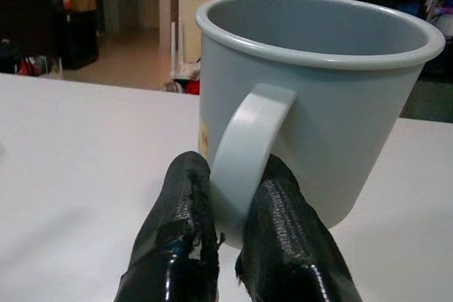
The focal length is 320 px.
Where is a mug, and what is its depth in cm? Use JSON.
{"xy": [308, 76], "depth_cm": 8.5}
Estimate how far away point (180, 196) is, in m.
0.068
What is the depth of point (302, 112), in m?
0.092
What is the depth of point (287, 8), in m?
0.151
